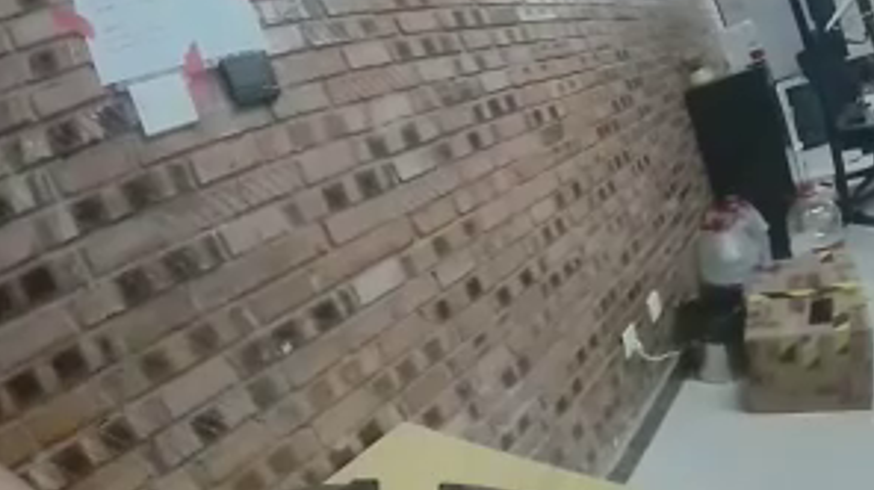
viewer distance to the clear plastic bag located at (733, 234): 1.636 meters
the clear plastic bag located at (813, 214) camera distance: 1.584 meters
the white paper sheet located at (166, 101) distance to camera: 0.630 meters
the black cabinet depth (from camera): 1.840 meters
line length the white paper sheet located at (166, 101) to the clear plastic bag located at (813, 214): 2.386 meters
